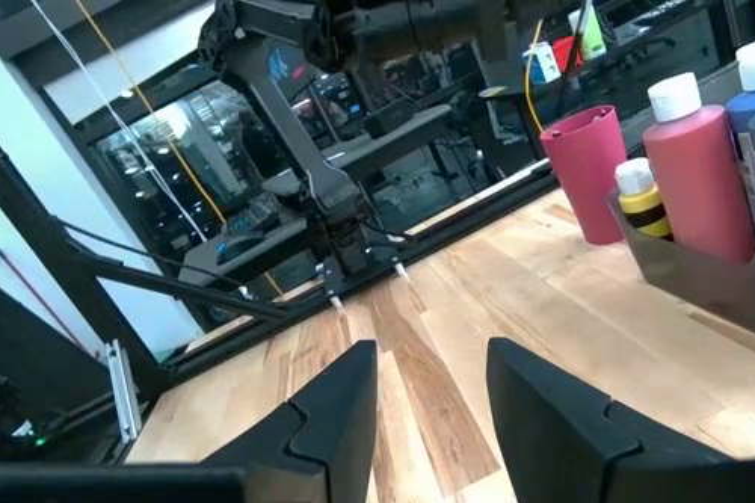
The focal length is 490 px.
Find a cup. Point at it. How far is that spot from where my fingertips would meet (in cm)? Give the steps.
Where the fingertips would meet: pixel (443, 358), depth: about 10.9 cm
Cup: pixel (594, 171), depth: about 49.3 cm
Ahead = object depth - fingertip depth = 49.3 - 10.9 = 38.4 cm
Right of the fingertips: about 19.0 cm
Down from the fingertips: about -12.3 cm
Straight-line distance = sqrt(ahead^2 + right^2 + down^2) = sqrt(38.4^2 + 19.0^2 + (-12.3)^2) = 44.6 cm
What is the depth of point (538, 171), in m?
0.809
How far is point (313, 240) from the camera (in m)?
0.760
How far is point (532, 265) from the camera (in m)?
0.569
